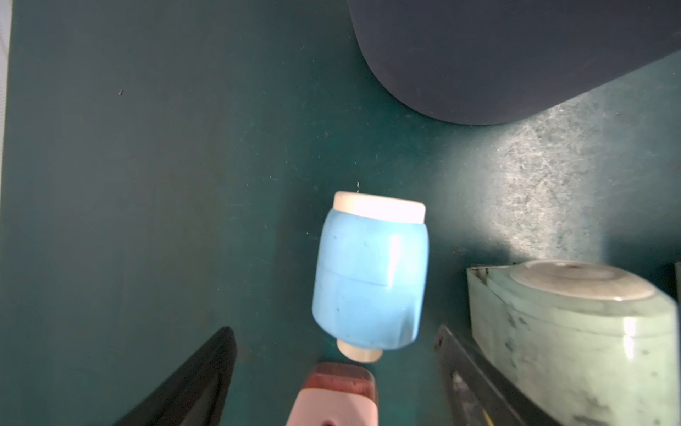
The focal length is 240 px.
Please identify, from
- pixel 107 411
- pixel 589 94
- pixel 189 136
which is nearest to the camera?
pixel 589 94

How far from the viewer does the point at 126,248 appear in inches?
9.02

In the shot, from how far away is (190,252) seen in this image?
21.7cm

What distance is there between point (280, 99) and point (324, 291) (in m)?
0.153

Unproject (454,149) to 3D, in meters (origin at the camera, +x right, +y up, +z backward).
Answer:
(0.087, 0.039, -0.176)

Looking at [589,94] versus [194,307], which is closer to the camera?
[589,94]

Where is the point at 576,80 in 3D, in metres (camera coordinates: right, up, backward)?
(0.099, 0.048, -0.098)

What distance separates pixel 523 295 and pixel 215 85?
256mm

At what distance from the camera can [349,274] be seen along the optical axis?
4.41 inches

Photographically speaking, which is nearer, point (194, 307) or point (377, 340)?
point (377, 340)

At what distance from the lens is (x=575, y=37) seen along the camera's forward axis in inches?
2.88

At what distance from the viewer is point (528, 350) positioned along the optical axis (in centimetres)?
10.4

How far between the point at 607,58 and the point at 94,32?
379 mm

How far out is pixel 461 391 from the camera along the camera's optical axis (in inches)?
3.16

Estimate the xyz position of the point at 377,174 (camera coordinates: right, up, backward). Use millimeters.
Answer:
(32, 23, -187)

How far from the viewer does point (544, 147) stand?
16.6 centimetres

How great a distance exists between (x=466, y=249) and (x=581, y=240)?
74 millimetres

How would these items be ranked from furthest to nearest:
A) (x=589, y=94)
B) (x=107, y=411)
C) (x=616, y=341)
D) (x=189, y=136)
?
(x=107, y=411) > (x=189, y=136) > (x=589, y=94) > (x=616, y=341)

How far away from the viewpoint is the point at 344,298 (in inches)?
4.47

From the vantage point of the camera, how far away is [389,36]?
0.379 feet

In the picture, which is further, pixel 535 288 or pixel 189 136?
pixel 189 136

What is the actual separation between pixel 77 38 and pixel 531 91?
0.384 metres

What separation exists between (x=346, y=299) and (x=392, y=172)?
10.5 centimetres
